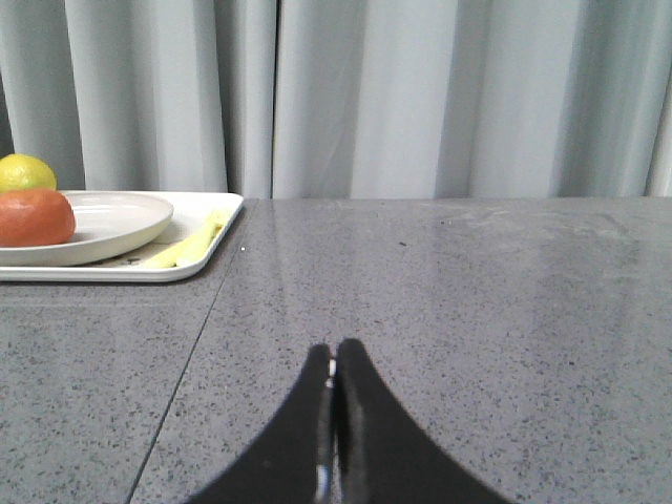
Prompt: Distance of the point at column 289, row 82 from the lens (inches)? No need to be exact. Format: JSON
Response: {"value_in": 26}

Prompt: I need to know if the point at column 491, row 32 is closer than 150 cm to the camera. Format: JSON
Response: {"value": true}

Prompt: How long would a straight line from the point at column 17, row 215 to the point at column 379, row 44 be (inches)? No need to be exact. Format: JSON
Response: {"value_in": 18}

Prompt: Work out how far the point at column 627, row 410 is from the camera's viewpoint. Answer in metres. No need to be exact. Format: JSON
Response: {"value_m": 0.28}

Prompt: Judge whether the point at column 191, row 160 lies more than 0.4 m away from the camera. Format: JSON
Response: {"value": true}

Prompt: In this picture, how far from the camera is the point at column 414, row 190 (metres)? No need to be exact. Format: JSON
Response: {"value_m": 0.73}

